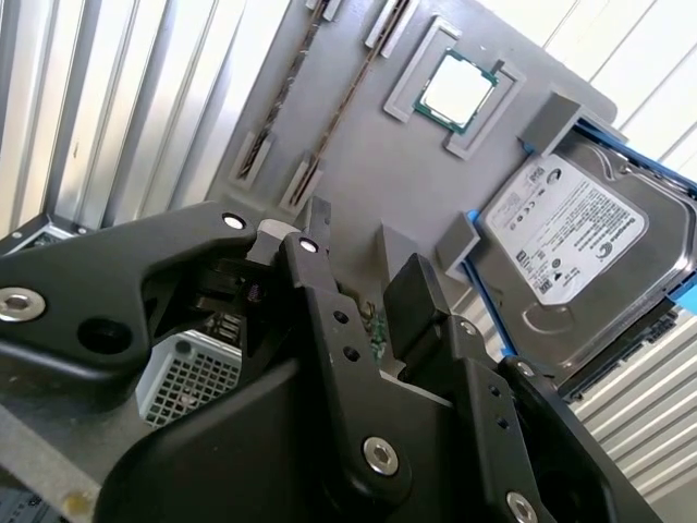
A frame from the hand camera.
teleop here, will the square silver processor chip fit between the pads at 1 cm open?
no
Which is the far one, the hard drive or the square silver processor chip?
the square silver processor chip
If you stretched a string from the hard drive at <586, 247> straight to the square silver processor chip at <459, 87>, how long would it be?
11.8 cm
